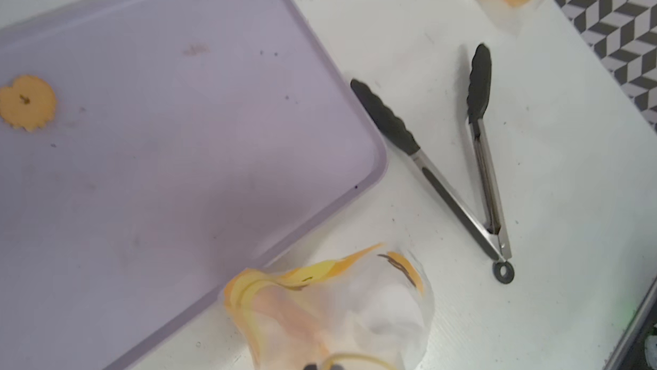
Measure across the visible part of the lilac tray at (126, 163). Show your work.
Physical size ≈ 28.7 cm
Opposite edges: (24, 22), (187, 322)
Apparent size = √((187 - 24)² + (322 - 22)²) = 341 px
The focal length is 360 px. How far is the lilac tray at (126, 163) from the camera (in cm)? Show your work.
Depth = focal length · physical size / apparent size = 360 · 28.7 / 341 = 30.3 cm
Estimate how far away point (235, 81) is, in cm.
35.8
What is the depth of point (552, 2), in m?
0.527
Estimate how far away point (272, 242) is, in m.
0.327
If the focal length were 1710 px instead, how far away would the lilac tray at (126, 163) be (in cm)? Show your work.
Depth = focal length · physical size / apparent size = 1710 · 28.7 / 341 = 143.9 cm
